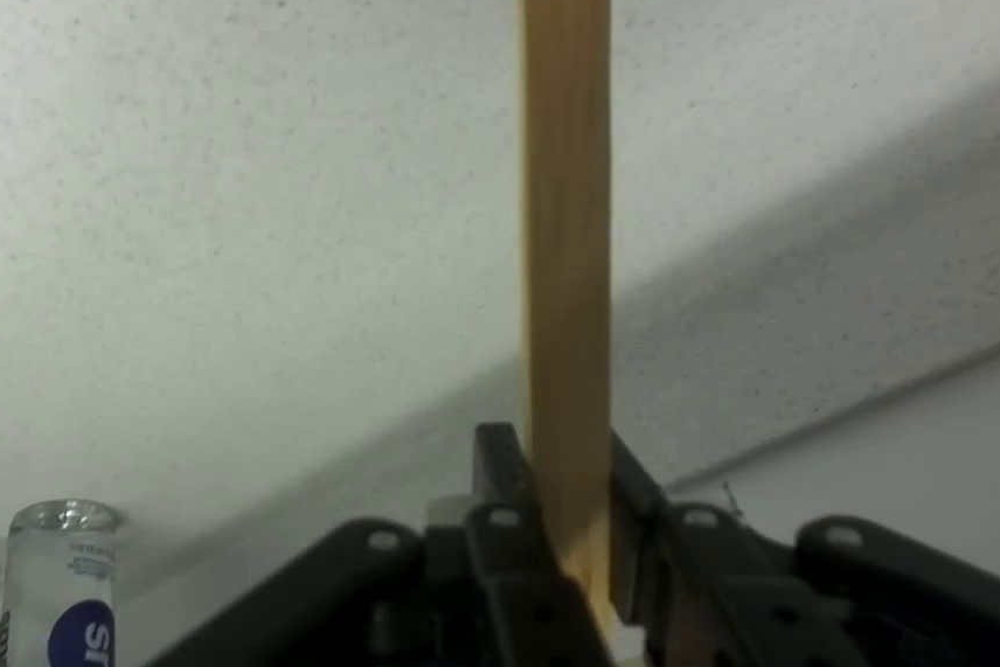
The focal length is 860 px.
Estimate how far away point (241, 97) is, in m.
0.339
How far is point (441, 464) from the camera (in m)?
0.582
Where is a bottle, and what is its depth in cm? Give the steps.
Position in the image: (57, 662)
Opposite edges: (0, 642), (113, 649)
Size in the image = sqrt((113 - 0)^2 + (649 - 642)^2) = 113 px
Real size ≈ 7.1 cm
Depth = focal length * real size / size in the image = 860 * 7.1 / 113 = 54.0 cm
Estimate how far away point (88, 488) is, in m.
0.598
